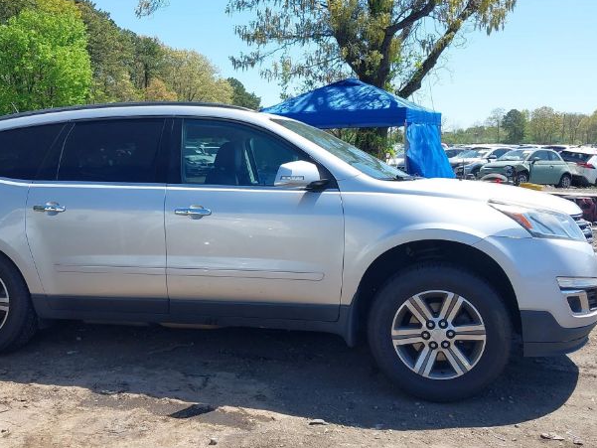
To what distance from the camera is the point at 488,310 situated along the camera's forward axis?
403 centimetres

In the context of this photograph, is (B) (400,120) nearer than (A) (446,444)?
No

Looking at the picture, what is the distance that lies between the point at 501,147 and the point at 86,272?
34530 mm

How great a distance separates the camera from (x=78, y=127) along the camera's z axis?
4.86m

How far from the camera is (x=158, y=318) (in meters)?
4.56

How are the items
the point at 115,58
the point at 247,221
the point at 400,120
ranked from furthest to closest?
the point at 115,58
the point at 400,120
the point at 247,221

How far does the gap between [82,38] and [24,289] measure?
2415 inches

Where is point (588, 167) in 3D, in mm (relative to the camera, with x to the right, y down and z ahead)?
(11415, -2234, 26168)

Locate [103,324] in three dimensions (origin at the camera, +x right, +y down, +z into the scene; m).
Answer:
(-1.71, 0.88, 5.55)

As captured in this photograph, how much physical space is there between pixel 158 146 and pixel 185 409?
190cm

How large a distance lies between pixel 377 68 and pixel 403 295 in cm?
981

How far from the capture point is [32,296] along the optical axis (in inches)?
185

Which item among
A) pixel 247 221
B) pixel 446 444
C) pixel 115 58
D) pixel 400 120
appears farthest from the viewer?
pixel 115 58

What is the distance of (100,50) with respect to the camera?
7408cm

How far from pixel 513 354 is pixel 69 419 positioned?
3311 mm

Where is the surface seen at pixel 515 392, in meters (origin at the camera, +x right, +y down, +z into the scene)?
(1.42, 1.11, 4.33)

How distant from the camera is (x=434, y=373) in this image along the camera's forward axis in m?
4.12

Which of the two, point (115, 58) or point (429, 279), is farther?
point (115, 58)

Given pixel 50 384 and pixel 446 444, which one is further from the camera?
pixel 50 384

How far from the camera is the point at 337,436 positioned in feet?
12.0

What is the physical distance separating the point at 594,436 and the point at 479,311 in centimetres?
92

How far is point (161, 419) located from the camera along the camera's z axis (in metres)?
3.84

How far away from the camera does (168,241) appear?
4.43 metres
